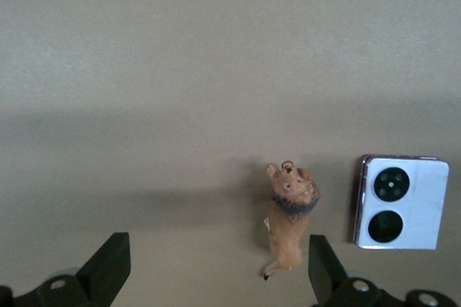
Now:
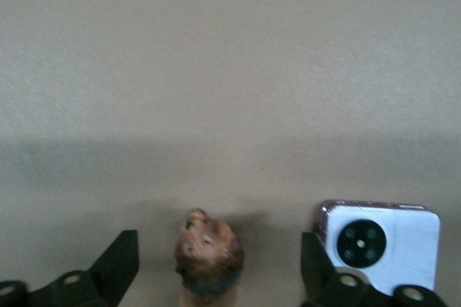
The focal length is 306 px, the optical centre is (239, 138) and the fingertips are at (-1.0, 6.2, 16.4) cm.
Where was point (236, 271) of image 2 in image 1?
[316, 200]
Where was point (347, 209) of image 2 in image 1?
[381, 160]
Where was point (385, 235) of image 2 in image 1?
[409, 178]
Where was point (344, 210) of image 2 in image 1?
[379, 161]
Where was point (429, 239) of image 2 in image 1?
[441, 180]
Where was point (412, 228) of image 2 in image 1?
[428, 172]
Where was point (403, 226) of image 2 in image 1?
[421, 171]
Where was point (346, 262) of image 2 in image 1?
[380, 197]
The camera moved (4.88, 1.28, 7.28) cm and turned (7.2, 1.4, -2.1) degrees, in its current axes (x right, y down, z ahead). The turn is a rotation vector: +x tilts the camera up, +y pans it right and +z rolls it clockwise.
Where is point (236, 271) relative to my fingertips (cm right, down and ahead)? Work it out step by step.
Match in image 1: (316, 200)
Lens distortion: small
With the camera's turn undone = (316, 200) rotated by (-7.2, -1.4, 2.1) degrees = (308, 244)
Shift in x = 308 - 236 = 72 px
Pixels from centre = 308 - 239 = 69 px
Depth = (focal length * move right - pixels from centre * move ahead) / shift = (306 * 4.88 - 69 * 7.28) / 72 = (1493.28 - 502.32) / 72 = 990.96 / 72 = 13.8 cm
Right of the camera = (x - centre x) * depth / focal length = (236 - 239) * 13.8 / 306 = -0.1 cm
Down from the camera = (y - centre y) * depth / focal length = (271 - 138) * 13.8 / 306 = 6.0 cm
From the fingertips = (right, down, depth) - fingertips = (-0.1, 6.0, 13.8) - (-1.0, 6.2, 16.4) = (0.9, -0.2, -2.6) cm
Between the fingers? maybe
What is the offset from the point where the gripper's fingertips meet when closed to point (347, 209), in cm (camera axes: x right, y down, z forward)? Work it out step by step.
Match in image 1: (381, 160)
Lens distortion: small
With the camera's turn undone = (381, 160) rotated by (-7.2, -1.4, 2.1) degrees = (373, 204)
Shift in x = 373 - 347 = 26 px
Pixels from centre = 373 - 239 = 134 px
Depth = (focal length * move right - pixels from centre * move ahead) / shift = (306 * 4.88 - 134 * 7.28) / 26 = (1493.28 - 975.52) / 26 = 517.76 / 26 = 19.9 cm
Right of the camera = (x - centre x) * depth / focal length = (347 - 239) * 19.9 / 306 = 7.0 cm
Down from the camera = (y - centre y) * depth / focal length = (209 - 138) * 19.9 / 306 = 4.6 cm
From the fingertips = (right, down, depth) - fingertips = (7.0, 4.6, 19.9) - (-1.0, 6.2, 16.4) = (8.0, -1.6, 3.5) cm
Between the fingers? no
